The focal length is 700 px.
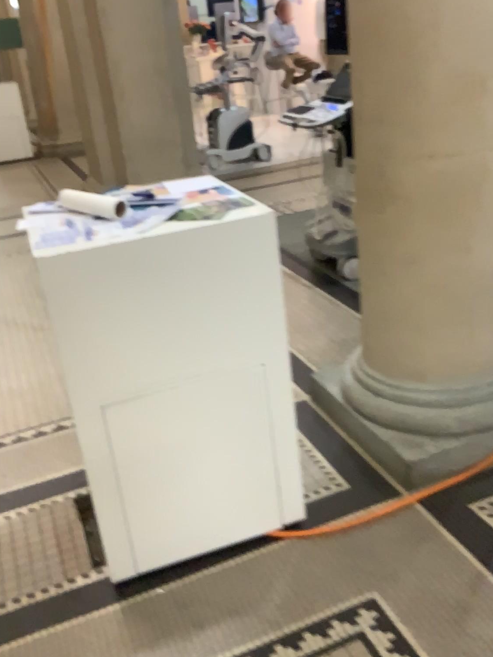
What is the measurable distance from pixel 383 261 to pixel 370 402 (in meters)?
0.51

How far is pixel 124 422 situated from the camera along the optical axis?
6.08 feet

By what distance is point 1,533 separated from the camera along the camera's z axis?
2313mm

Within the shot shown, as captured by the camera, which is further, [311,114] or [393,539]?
[311,114]

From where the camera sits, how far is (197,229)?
1731mm

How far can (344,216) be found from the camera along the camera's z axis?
13.3 feet

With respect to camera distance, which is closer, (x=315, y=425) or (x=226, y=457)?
(x=226, y=457)

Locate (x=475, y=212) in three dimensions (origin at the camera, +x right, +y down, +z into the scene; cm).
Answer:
(69, -35, 211)

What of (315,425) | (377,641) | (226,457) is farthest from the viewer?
(315,425)

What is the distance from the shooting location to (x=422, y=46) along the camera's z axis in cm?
192

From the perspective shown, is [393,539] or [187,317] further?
[393,539]

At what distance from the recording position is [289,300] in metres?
3.82

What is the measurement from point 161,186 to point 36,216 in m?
0.37

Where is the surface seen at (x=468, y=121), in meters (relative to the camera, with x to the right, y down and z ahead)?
(0.64, -0.59, 1.99)

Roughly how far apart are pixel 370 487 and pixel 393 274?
705mm

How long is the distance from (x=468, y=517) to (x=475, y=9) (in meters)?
1.45

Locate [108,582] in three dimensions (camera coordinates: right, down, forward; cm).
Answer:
(-39, 73, 204)

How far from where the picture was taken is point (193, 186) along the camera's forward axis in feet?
6.85

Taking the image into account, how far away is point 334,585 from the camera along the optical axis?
194 centimetres

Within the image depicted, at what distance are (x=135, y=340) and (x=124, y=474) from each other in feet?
1.27

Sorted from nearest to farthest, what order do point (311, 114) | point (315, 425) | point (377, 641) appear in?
point (377, 641), point (315, 425), point (311, 114)

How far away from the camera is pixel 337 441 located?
256 centimetres

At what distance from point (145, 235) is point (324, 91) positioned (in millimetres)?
2599
